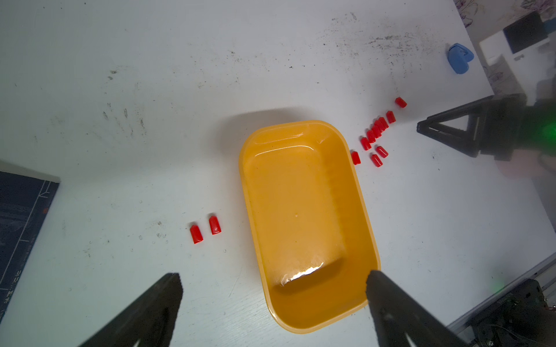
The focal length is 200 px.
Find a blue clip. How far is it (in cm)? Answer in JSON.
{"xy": [458, 58], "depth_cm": 47.3}
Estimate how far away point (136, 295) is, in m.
0.250
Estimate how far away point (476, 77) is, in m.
0.505
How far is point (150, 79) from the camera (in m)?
0.304
